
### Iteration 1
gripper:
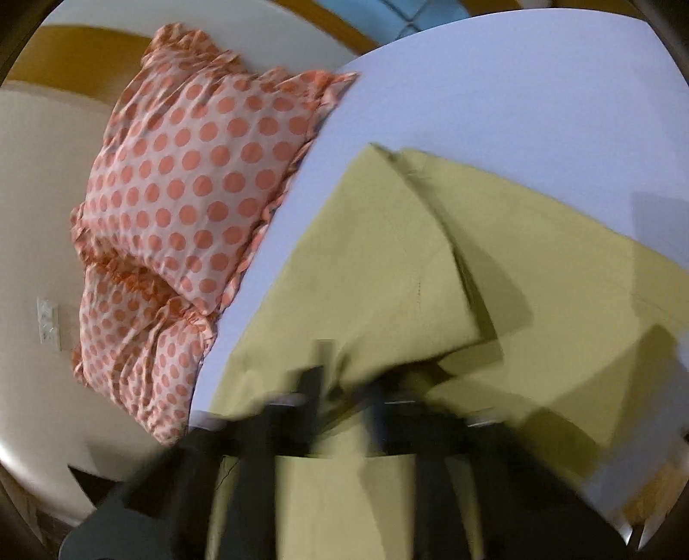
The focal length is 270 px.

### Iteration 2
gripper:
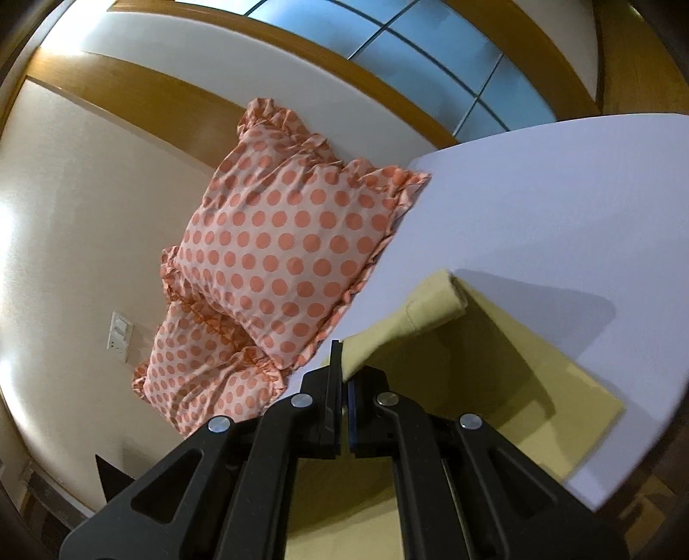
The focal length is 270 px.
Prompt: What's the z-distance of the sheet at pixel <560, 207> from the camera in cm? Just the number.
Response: 14.6

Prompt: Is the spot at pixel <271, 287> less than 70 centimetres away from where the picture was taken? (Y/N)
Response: Y

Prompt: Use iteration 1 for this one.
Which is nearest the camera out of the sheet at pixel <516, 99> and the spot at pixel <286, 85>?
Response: sheet at pixel <516, 99>

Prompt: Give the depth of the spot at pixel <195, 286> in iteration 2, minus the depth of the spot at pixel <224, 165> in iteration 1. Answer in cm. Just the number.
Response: 23.4

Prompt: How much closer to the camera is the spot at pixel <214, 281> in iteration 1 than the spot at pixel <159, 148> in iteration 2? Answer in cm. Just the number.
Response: 14.8

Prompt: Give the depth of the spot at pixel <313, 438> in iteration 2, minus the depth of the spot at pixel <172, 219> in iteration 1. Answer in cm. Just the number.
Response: -24.6

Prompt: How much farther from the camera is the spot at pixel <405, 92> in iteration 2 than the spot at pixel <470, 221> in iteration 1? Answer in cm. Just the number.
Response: 74.5

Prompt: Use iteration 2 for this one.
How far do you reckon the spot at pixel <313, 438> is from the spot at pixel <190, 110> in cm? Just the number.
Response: 73.4

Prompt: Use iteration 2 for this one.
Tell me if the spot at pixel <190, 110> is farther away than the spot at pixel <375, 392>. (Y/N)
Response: Y

